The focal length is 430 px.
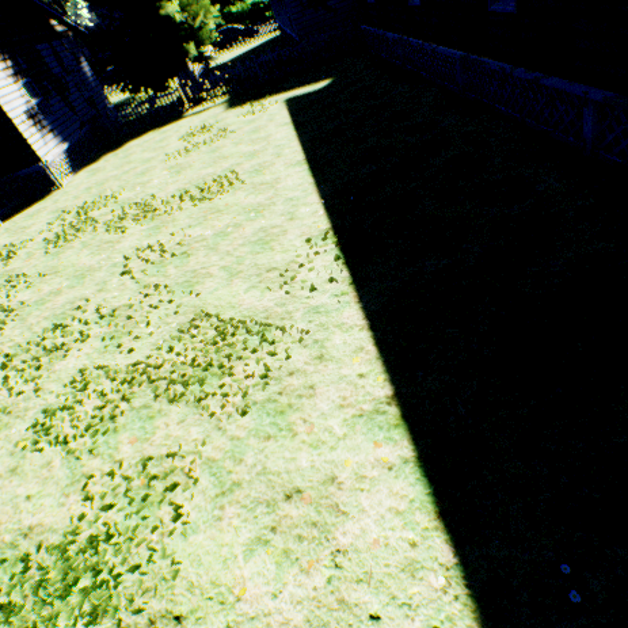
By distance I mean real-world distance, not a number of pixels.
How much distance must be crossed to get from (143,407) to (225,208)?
5607 mm

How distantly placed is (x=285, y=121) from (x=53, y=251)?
7.88 metres

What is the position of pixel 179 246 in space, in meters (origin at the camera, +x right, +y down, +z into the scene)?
(-2.77, -1.44, 9.26)

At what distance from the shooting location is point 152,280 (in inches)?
333

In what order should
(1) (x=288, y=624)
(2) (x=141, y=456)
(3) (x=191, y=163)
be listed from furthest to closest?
1. (3) (x=191, y=163)
2. (2) (x=141, y=456)
3. (1) (x=288, y=624)

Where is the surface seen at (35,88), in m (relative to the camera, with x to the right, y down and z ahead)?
(-10.86, -8.91, 17.60)

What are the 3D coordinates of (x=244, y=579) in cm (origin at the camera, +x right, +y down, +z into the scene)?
(-54, 215, 368)

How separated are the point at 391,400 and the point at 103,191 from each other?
13.8m

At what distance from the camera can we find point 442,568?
320 centimetres

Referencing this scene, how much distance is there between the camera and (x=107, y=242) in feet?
35.8

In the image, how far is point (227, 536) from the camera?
4.02 metres

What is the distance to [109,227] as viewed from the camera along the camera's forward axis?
11.7 meters

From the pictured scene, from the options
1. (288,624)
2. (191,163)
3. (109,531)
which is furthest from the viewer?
(191,163)

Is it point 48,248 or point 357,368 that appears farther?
point 48,248

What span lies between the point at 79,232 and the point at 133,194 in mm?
2019

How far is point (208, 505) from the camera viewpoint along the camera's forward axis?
171 inches

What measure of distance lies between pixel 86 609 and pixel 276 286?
4307mm

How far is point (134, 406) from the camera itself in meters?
5.84

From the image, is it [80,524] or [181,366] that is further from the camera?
[181,366]

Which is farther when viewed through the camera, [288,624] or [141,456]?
[141,456]

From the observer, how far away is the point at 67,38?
21898mm

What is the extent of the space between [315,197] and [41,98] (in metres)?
15.3

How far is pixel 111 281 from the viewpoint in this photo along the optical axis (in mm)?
9047
